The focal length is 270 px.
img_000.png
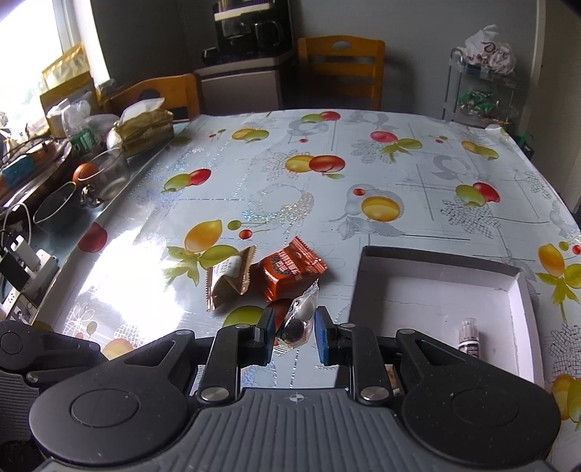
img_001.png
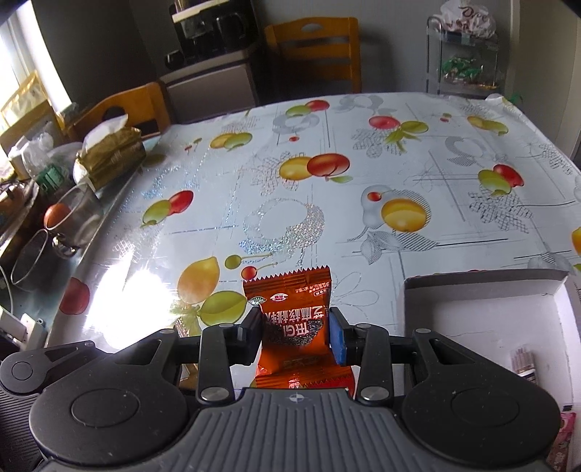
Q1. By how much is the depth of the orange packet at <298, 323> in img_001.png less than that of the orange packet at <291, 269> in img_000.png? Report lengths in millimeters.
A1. 148 mm

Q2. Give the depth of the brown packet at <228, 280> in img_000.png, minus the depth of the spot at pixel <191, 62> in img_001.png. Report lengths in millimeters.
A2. -658 mm

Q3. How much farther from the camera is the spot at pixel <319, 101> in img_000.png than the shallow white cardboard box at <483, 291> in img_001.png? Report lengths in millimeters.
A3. 1062 mm

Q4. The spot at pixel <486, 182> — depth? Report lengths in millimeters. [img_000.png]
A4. Roughly 385 mm

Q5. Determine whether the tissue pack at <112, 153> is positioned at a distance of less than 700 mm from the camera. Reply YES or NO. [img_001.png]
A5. YES

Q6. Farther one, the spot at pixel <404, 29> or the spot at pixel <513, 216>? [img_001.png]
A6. The spot at pixel <404, 29>

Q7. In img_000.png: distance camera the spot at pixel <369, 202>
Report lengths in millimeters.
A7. Roughly 372 mm

